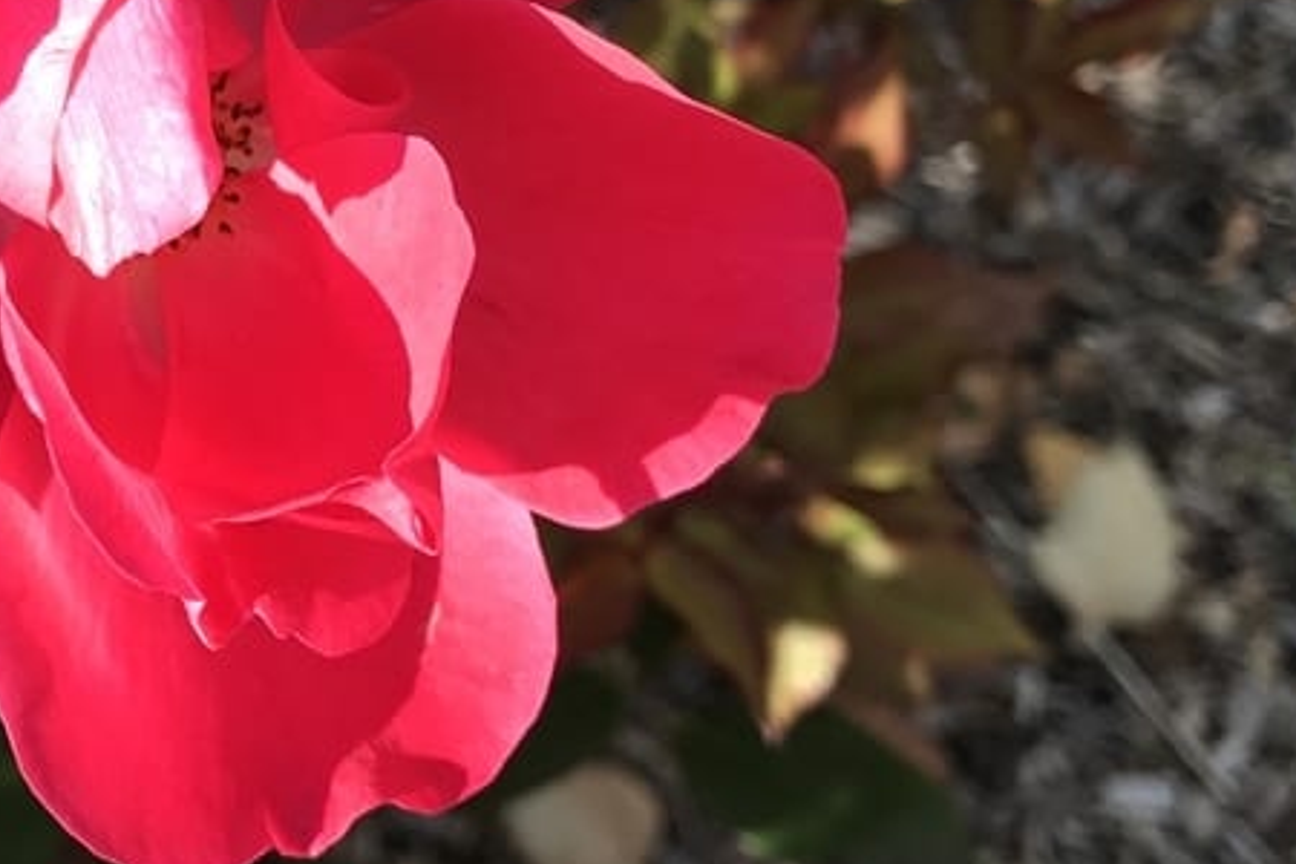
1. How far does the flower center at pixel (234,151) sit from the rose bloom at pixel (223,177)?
0.7 centimetres
